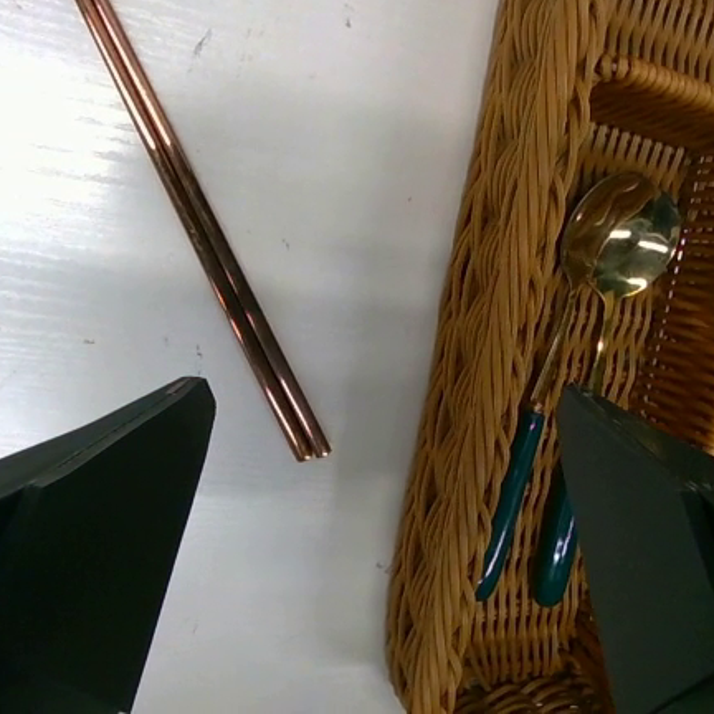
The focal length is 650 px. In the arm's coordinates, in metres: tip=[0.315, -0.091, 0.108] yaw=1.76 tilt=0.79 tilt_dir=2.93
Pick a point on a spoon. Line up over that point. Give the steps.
Spoon: pixel (638, 247)
Where the gripper would land: (292, 326)
Offset right in the picture ~ 0.126 m
Offset up in the picture ~ 0.030 m
Picture right, in the arm's axes = (cos(yaw), sin(yaw)) = (cos(1.76), sin(1.76)) = (-0.188, 0.982)
Picture up, in the arm's axes = (-sin(yaw), cos(yaw)) = (-0.982, -0.188)
Move = offset right * picture right + offset up * picture up = 0.126 * (-0.188, 0.982) + 0.030 * (-0.982, -0.188) = (-0.053, 0.118) m
New position = tip + move = (0.315, -0.091) + (-0.053, 0.118) = (0.262, 0.027) m
Length of the move = sqrt((-0.053)**2 + 0.118**2) = 0.129 m
Lined up to begin with (within 0.02 m)? 0.129 >= 0.02, so no
